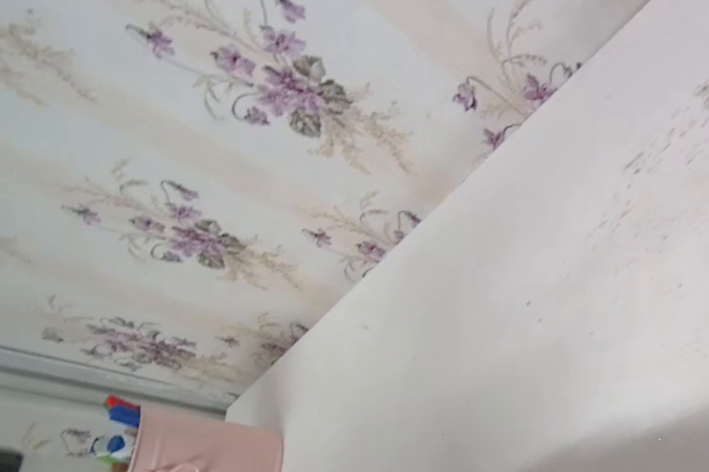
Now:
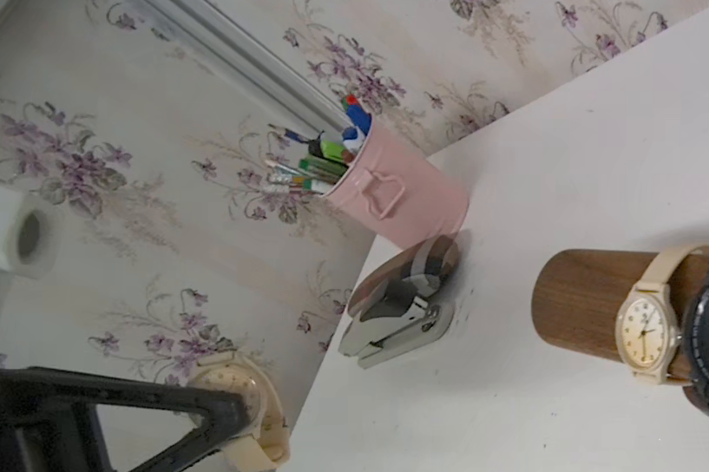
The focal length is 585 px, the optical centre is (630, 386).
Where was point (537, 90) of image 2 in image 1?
[323, 305]
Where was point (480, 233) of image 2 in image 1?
out of view
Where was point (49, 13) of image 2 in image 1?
out of view
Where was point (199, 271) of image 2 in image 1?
out of view
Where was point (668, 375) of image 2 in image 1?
out of view
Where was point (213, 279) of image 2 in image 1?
out of view
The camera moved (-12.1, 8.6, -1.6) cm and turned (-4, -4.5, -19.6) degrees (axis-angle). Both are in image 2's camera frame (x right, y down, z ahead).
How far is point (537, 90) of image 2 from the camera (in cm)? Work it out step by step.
Same point in image 1: (323, 305)
Lens distortion: small, but non-square pixels can throw off triangulation
Depth by eye ≈ 65.9 cm
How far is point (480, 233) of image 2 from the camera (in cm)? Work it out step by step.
Same point in image 1: out of view, so can't triangulate
Depth by eye ≈ 58.7 cm
